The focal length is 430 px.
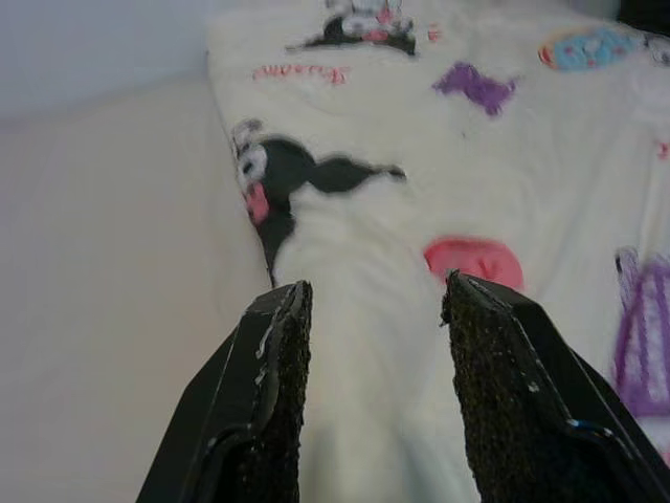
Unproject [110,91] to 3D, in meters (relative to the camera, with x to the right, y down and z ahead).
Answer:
(-0.427, -0.302, 0.795)

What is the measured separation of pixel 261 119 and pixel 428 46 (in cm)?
29.6

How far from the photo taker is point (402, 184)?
389 millimetres

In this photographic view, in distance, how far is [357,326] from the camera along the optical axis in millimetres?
258

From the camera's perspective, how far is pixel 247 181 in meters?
0.452

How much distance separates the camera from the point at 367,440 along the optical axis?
0.699 ft

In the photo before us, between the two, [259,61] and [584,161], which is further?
[259,61]

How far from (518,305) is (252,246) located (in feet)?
1.190

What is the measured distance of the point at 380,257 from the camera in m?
0.307

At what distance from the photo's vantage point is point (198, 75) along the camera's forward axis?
0.793 meters

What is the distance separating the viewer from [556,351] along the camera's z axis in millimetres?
68

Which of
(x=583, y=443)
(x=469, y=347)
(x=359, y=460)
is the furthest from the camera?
(x=359, y=460)

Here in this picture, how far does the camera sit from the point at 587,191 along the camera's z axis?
35.7 centimetres

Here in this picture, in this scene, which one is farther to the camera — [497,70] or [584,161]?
[497,70]

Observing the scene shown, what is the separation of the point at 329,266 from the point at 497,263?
0.391ft

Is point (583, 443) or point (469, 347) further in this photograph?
point (469, 347)

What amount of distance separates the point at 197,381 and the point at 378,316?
201 millimetres

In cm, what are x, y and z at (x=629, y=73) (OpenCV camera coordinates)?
(34.6, -21.2, 50.4)

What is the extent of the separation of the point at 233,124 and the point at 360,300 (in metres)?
0.370

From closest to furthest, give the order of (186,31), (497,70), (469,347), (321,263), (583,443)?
(583,443), (469,347), (321,263), (497,70), (186,31)

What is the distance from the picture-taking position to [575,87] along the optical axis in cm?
49.6

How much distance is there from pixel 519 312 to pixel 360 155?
1.234ft

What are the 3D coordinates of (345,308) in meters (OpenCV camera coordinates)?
(0.005, 0.035, 0.268)
